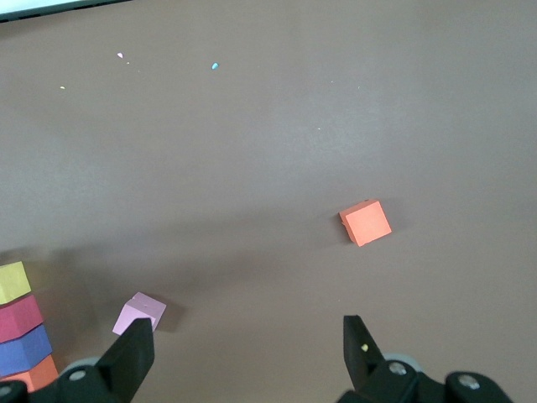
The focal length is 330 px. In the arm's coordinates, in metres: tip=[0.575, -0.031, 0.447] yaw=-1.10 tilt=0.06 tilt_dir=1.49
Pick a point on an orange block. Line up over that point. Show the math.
Orange block: pixel (366, 224)
Where the gripper would land: (275, 214)
Error right in the picture ≈ 0.154 m
Error up in the picture ≈ -0.012 m
Picture right, in the arm's axes = (cos(yaw), sin(yaw)) = (cos(-1.10), sin(-1.10)) = (0.454, -0.891)
Picture up, in the arm's axes = (-sin(yaw), cos(yaw)) = (0.891, 0.454)
Move = error right × picture right + error up × picture up = 0.154 × (0.454, -0.891) + (-0.012) × (0.891, 0.454) = (0.059, -0.143) m
Target = tip + move = (0.575, -0.031) + (0.059, -0.143) = (0.634, -0.174) m
Length of the move = √(0.059² + (-0.143)²) = 0.155 m
Lined up before moving (within 0.02 m)? 0.155 ≥ 0.02, so no
